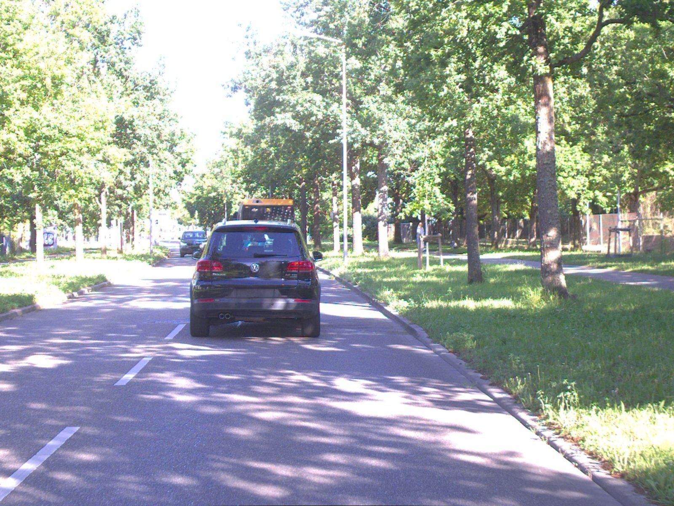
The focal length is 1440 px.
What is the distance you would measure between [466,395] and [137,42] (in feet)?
173

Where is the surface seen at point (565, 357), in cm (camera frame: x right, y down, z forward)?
(239, 108, 1512)

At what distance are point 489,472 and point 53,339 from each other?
12.3 m

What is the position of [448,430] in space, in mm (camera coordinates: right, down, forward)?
(855, 1346, 11044)

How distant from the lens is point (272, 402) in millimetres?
12739

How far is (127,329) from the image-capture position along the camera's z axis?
72.0 ft

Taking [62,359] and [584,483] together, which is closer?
[584,483]

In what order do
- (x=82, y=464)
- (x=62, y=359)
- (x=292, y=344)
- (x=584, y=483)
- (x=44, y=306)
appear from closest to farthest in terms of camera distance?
(x=584, y=483), (x=82, y=464), (x=62, y=359), (x=292, y=344), (x=44, y=306)

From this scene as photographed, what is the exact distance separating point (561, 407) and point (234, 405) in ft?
9.28

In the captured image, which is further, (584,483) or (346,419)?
(346,419)

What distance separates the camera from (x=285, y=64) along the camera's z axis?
5389 centimetres

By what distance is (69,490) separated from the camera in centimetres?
845

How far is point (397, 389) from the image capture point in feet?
45.6

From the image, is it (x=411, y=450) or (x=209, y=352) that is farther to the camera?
(x=209, y=352)

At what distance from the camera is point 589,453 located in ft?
31.9

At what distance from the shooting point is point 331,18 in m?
56.8

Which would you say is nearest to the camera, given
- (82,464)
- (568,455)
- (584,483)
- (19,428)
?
(584,483)

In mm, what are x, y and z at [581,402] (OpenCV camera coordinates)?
(1935, 1175, 11436)

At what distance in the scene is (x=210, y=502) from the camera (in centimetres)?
807

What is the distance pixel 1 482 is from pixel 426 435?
348 centimetres

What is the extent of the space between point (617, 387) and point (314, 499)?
16.0ft

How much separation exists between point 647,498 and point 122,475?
317cm

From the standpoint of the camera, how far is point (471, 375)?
15.3 metres
